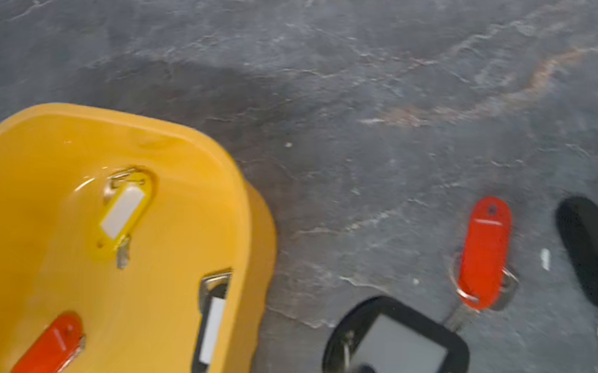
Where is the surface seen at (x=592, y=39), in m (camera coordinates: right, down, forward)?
(0.156, -0.073, 0.239)

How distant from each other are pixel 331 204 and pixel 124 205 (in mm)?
123

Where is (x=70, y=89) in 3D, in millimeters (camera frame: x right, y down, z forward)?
(-152, -63, 343)

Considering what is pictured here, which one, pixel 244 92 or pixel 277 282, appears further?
pixel 244 92

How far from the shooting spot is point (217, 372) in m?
0.206

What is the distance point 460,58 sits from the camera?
10.24 inches

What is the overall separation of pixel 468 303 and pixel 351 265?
61 millimetres

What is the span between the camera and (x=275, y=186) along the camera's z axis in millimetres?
283

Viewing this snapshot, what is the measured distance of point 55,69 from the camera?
35.1 centimetres

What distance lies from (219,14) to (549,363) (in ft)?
0.854

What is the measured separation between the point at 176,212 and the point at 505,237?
0.179 m

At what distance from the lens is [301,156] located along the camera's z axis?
281mm

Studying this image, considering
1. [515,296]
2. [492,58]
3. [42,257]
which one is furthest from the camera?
[42,257]

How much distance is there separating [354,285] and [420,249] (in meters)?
0.038

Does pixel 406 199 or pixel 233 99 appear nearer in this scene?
pixel 406 199

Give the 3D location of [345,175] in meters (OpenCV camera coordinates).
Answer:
(0.026, -0.007, 0.271)

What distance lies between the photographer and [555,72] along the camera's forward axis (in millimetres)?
243

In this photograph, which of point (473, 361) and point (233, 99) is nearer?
point (473, 361)

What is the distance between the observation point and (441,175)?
0.834 ft

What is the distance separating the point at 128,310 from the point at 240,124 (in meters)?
0.113

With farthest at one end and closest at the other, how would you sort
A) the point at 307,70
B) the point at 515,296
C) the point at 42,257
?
the point at 42,257 > the point at 307,70 > the point at 515,296

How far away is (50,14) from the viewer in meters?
0.362

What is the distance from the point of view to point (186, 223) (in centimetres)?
29.3
